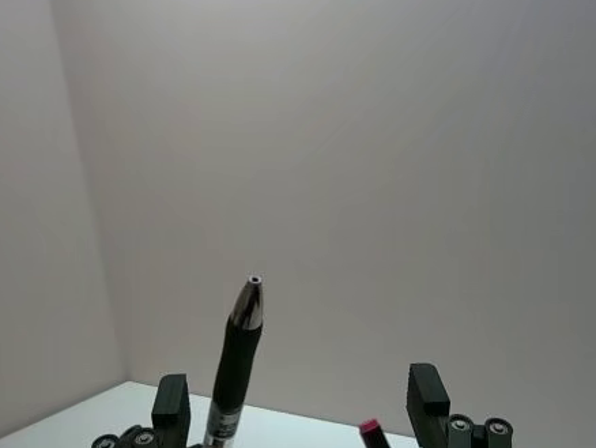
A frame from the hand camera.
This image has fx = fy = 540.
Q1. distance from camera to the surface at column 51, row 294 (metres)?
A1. 0.802 metres

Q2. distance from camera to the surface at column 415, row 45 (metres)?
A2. 0.523 metres

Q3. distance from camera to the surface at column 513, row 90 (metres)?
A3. 0.478 metres

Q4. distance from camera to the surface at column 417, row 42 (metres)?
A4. 0.521 metres

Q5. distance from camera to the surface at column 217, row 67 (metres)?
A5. 0.670 metres

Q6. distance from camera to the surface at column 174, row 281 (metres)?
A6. 0.810 metres

